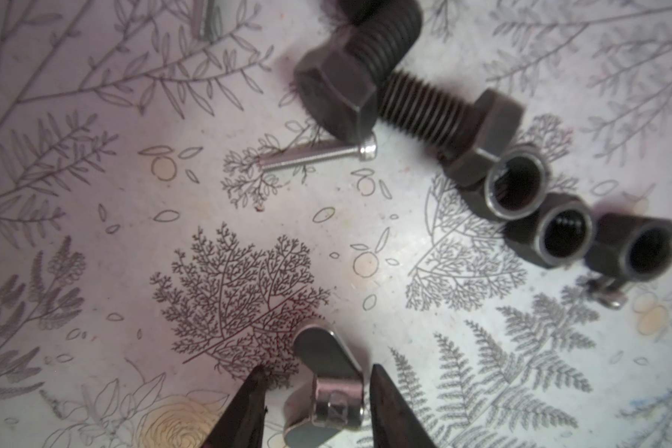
Which of the dull grey wing nut @ (332, 395) and the thin silver screw @ (320, 155) is closer to the fingertips of the robot arm?
Answer:
It's the dull grey wing nut that's closer.
